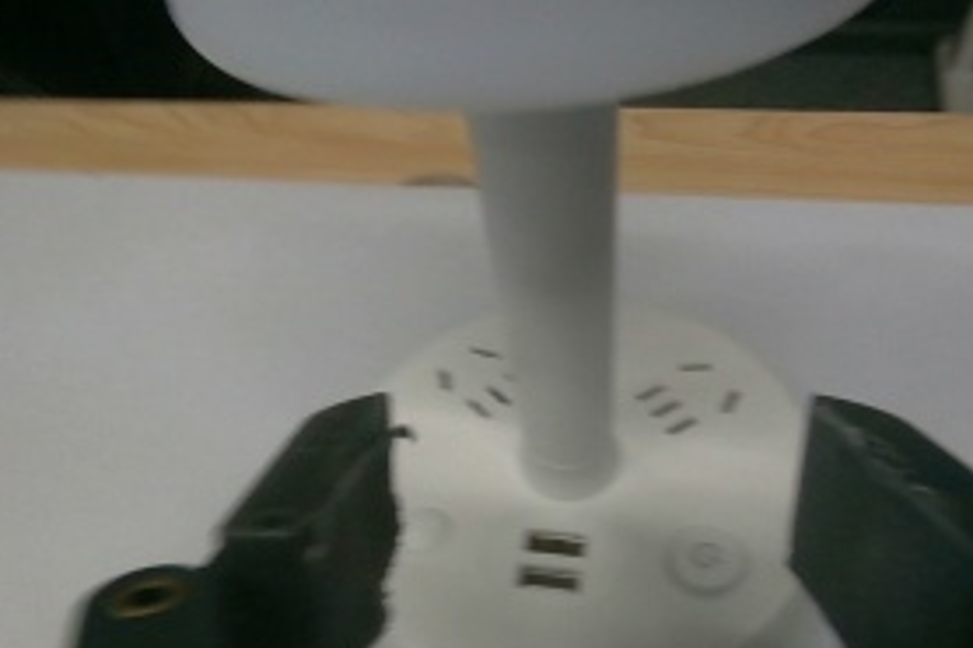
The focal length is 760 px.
**Question:** Between the lamp stem at (551, 148) and the round button at (708, 558), how far is it in cm?
**Answer:** around 9.5 cm

**Question:** gripper aperture needed for the round button at (708, 558) in cm?
**Answer:** around 1.6 cm

**Question:** Which sits closer to the camera, the lamp stem or the round button at (708, 558), in this frame?
**Answer:** the lamp stem

